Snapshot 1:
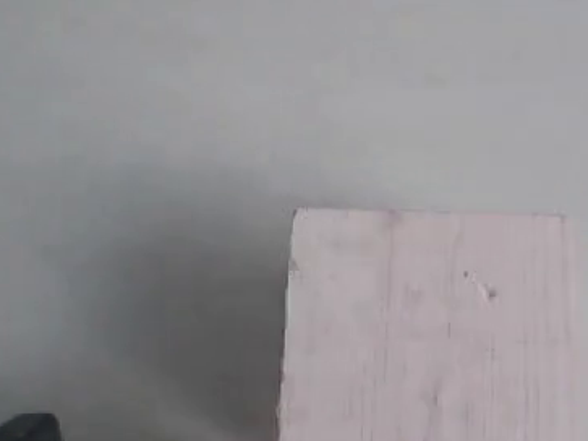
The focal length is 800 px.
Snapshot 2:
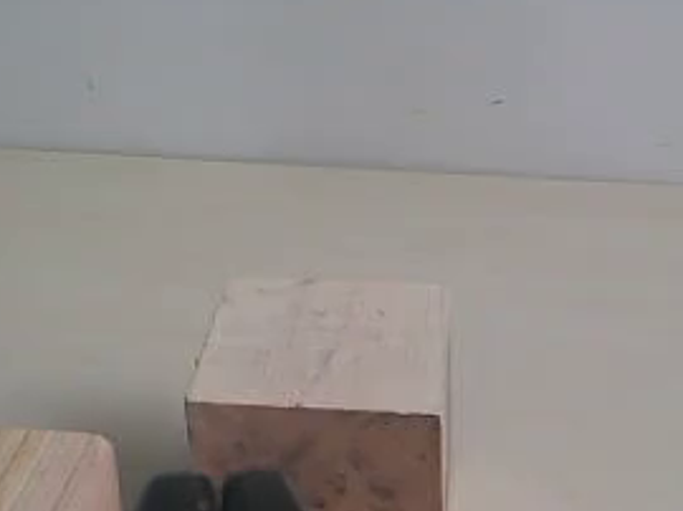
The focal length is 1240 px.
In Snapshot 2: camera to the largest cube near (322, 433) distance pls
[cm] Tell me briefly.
Close to 38.0cm.

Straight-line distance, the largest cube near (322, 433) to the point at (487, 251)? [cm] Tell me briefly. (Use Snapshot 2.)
I get 26.6cm.

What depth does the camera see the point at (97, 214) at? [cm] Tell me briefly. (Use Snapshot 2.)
Approximately 68.8cm.

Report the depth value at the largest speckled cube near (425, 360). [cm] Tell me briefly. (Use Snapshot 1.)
Its depth is about 20.3cm.

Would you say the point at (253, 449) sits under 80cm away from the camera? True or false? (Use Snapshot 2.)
true

